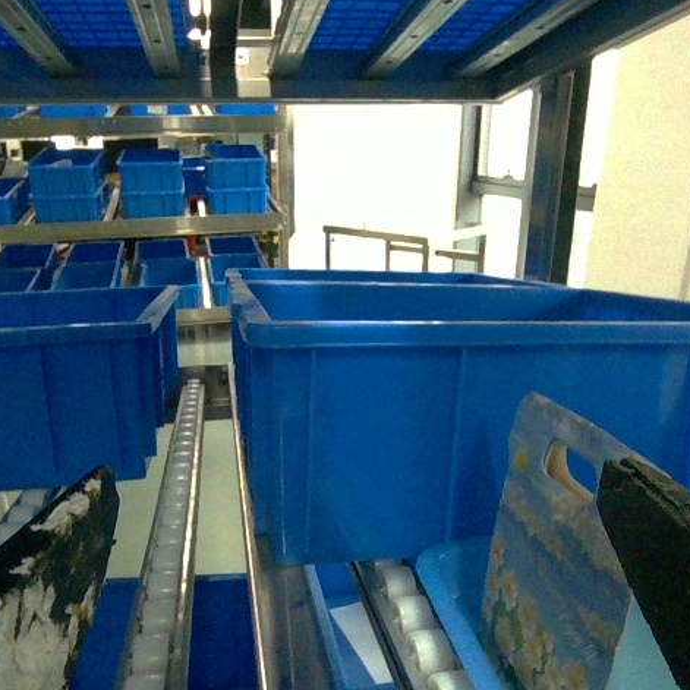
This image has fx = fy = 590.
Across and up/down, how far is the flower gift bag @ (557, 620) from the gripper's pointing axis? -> right 4 inches, down 7 inches
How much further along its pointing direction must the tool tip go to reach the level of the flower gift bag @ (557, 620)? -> about 4 inches
